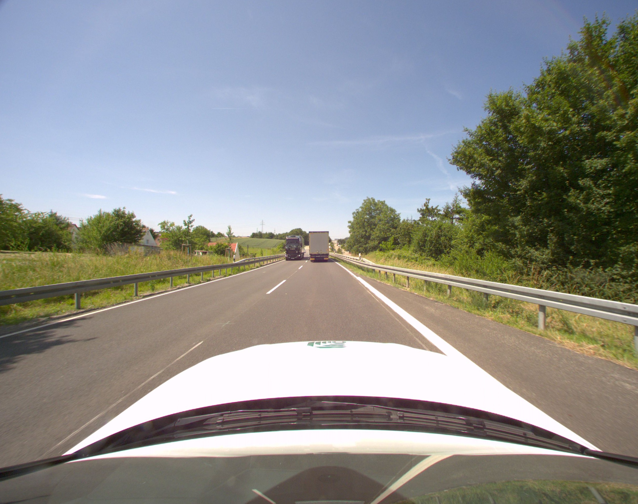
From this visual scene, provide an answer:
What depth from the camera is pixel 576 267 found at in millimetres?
7280

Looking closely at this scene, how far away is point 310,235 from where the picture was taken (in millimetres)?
30004

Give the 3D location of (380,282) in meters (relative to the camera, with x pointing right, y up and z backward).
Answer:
(2.73, -1.52, -11.47)

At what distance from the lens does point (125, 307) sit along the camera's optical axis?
23.4 ft

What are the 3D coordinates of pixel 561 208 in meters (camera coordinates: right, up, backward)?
(7.49, 1.31, -7.51)

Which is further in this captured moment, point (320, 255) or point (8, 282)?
point (320, 255)

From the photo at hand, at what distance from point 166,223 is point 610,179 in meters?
45.3

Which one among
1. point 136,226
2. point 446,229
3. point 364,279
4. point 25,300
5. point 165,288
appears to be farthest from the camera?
point 136,226

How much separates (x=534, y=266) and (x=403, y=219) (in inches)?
1448

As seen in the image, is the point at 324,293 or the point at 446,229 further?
the point at 446,229

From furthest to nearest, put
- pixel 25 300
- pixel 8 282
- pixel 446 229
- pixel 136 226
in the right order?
pixel 136 226 > pixel 446 229 > pixel 8 282 > pixel 25 300

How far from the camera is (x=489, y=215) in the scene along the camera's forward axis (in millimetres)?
10215

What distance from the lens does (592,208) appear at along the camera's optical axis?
664 cm

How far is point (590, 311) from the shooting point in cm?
398

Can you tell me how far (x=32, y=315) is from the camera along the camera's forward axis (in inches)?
242

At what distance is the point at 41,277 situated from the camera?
761 centimetres

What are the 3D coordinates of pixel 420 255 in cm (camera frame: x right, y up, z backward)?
(1127, -51, -2785)

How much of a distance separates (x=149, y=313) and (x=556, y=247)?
12570 mm

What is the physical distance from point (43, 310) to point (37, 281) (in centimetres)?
146

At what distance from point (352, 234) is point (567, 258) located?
3918cm

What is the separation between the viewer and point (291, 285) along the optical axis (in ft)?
35.8

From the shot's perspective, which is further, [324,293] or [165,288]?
[165,288]

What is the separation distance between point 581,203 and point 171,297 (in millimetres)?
13167
